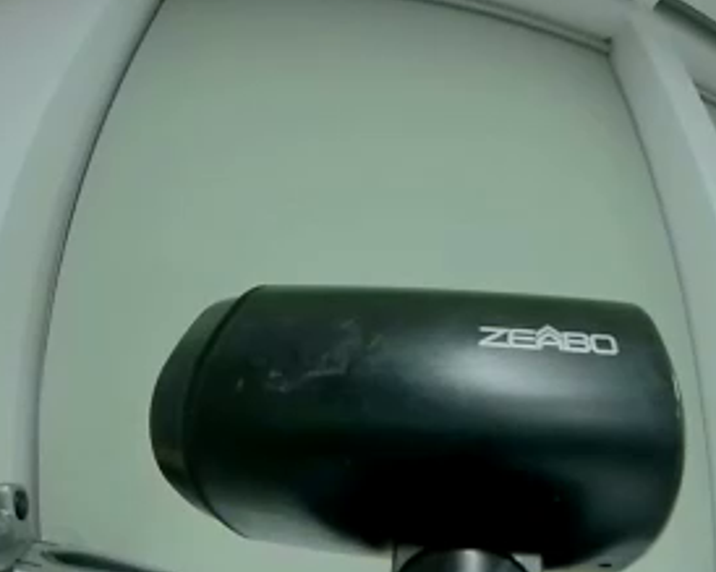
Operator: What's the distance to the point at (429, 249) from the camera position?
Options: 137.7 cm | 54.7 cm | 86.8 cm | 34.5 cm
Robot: 86.8 cm
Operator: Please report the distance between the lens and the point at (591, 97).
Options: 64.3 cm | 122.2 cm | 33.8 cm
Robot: 122.2 cm
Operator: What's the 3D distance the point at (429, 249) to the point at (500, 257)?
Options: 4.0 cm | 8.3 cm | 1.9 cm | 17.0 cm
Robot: 17.0 cm
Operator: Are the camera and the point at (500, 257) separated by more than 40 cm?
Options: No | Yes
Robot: Yes
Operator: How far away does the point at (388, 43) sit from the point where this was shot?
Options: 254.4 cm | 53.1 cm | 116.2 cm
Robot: 116.2 cm
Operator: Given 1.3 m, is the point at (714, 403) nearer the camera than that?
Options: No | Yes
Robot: Yes
